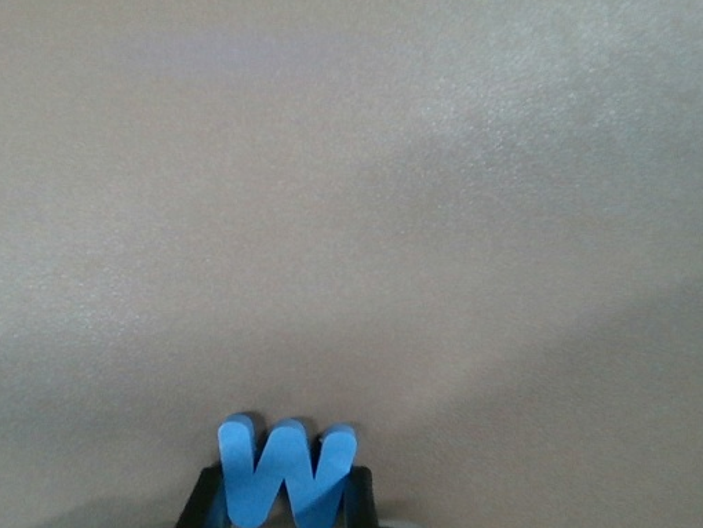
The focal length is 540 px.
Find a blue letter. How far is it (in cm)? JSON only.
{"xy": [284, 462], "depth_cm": 14.4}
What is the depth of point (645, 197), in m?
0.14
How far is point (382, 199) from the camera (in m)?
0.15
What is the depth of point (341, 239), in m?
0.15
